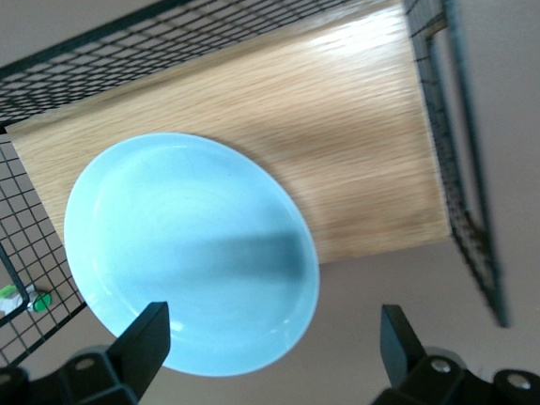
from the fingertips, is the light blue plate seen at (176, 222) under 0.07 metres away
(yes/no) no
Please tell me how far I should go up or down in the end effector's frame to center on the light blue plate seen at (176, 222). up by 0.020 metres
